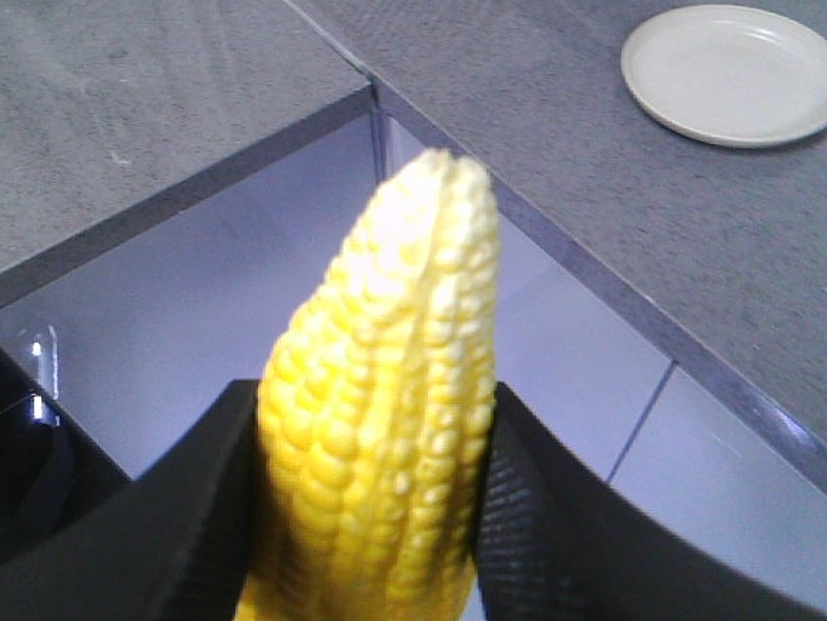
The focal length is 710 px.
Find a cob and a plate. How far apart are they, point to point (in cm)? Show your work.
Cob: pixel (375, 396), depth ≈ 9.7 cm
Plate: pixel (730, 74), depth ≈ 70.1 cm
Gap across the image ≈ 39.9 cm
Depth gap = 70.1 − 9.7 = 60.4 cm
Distance = √(gap across the image² + depth gap²) = √(39.9² + 60.4²) = 72.4 cm
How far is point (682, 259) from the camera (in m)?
0.59
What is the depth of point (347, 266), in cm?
10.4
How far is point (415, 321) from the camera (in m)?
0.10
